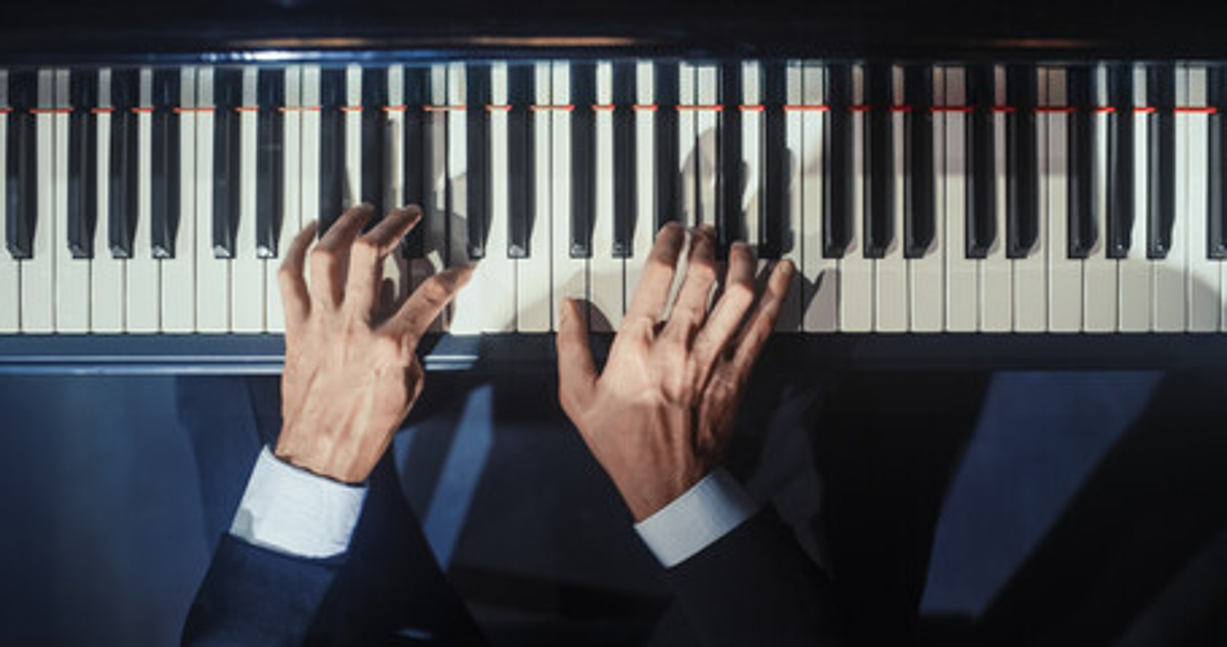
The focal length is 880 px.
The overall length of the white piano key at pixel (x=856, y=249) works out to 6 inches.
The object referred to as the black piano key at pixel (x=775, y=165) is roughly 4 inches long.
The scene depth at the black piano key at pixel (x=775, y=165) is 19 inches.
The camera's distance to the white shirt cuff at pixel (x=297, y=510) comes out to 19 inches.
